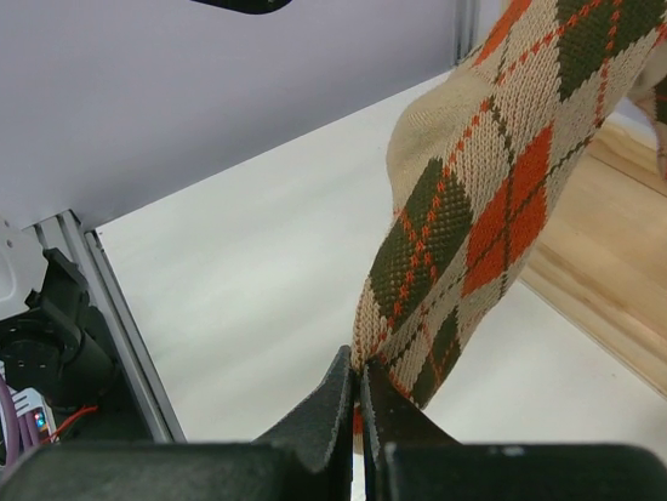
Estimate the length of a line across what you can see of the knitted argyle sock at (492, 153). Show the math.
Actual size ~ 5.2 cm
Endpoints: (418, 98), (556, 200)
Size in pixels = sqrt((556 - 418)**2 + (200 - 98)**2) = 172 px
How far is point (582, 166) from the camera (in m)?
0.604
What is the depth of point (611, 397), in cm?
40.9
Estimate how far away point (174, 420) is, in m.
0.441
